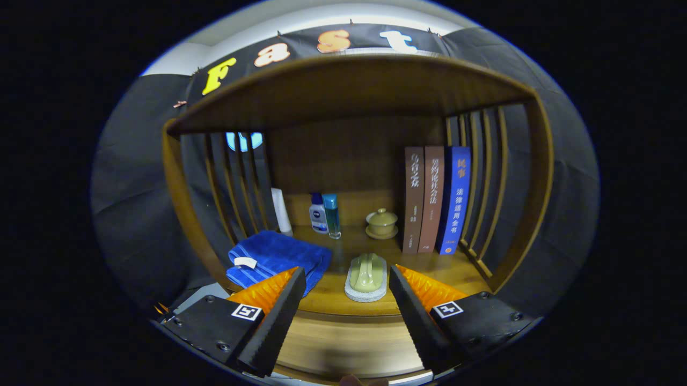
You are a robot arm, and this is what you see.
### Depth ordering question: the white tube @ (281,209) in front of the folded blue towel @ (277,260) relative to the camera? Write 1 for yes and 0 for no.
0

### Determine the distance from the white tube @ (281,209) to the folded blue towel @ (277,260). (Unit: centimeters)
roughly 20.3 centimeters

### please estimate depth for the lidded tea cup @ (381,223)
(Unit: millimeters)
roughly 419 millimeters

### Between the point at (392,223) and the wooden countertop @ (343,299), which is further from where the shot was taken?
the point at (392,223)

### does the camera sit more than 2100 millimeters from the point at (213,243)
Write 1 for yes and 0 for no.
0

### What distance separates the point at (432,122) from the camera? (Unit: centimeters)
roughly 39.7 centimeters

